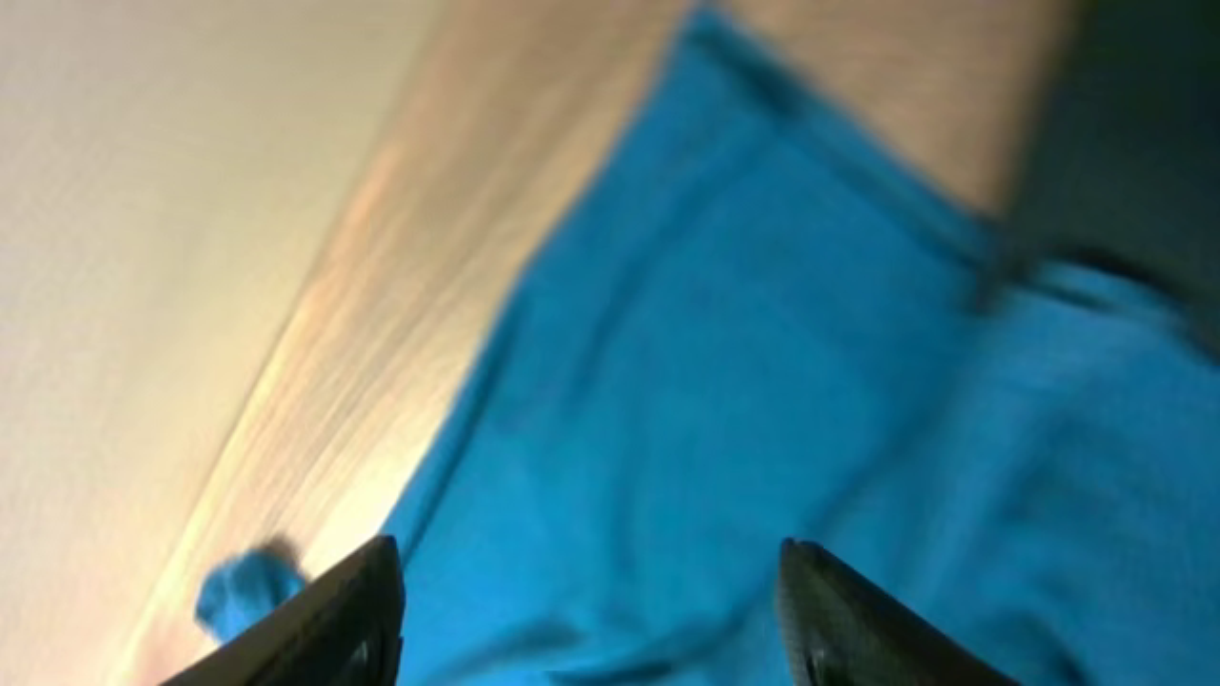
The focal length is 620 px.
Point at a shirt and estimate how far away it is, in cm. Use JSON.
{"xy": [725, 382], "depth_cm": 28.4}
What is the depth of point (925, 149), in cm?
23.8
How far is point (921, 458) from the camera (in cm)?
24.0
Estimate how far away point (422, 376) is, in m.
0.395
